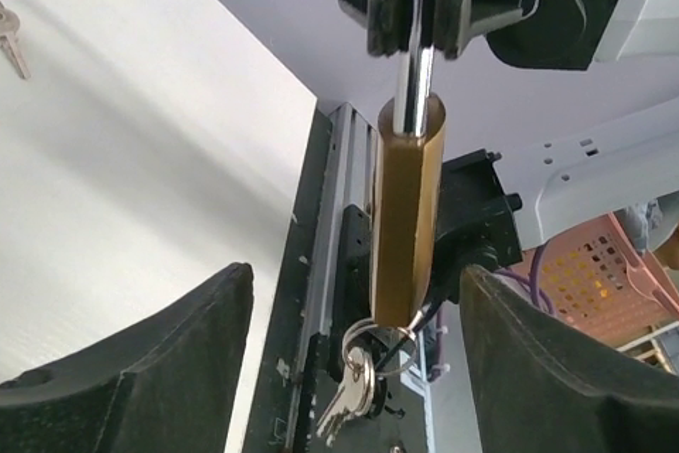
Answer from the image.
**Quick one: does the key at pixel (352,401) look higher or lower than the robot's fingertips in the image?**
lower

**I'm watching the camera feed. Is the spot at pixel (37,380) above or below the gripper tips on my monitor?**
below

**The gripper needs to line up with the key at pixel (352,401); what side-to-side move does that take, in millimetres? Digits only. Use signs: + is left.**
+6

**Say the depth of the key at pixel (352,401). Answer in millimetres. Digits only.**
374

